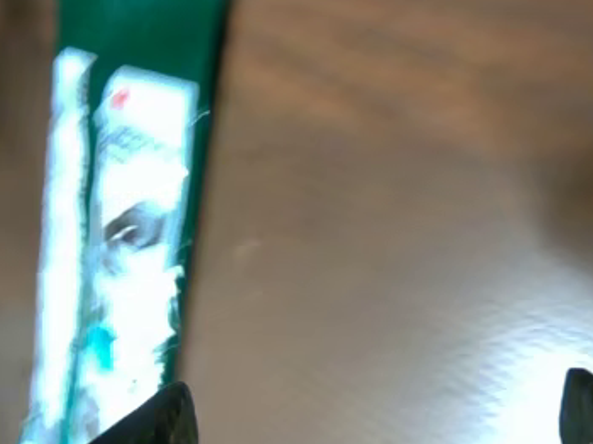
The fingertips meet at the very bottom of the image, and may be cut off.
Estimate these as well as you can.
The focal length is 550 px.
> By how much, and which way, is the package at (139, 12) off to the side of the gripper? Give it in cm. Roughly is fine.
10 cm to the left.
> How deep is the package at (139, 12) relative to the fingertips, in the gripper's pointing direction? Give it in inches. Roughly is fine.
7 in.
